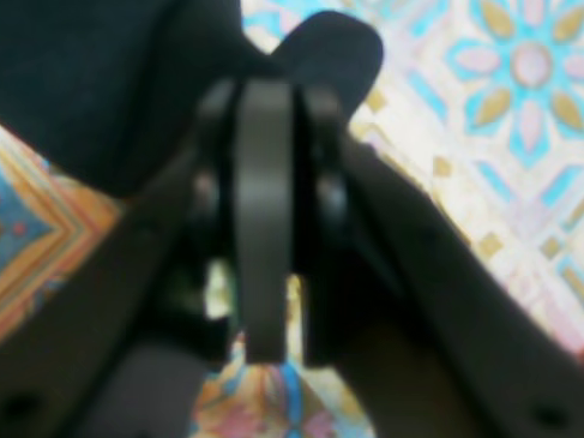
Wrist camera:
<question>Distance from the spot at pixel <407, 22> to the spot at pixel <321, 120>? Give it in inches. A rough figure will do.</question>
<answer>6</answer>
<question>distance from camera to the spot at pixel <507, 137>? Give it in inches. A rough figure will do.</question>
<answer>9</answer>
<question>Determine the additional camera distance of the spot at pixel <407, 22> over the spot at pixel <407, 281>. Give it in inches. A rough figure will do.</question>
<answer>6</answer>
<question>How far is the spot at pixel <284, 433> from where the picture was taken? Give it in inches. A rough figure will do.</question>
<answer>9</answer>
<question>Who is nearer to the camera, the spot at pixel <453, 366> or the spot at pixel <321, 120>?</question>
<answer>spot at pixel <453, 366></answer>
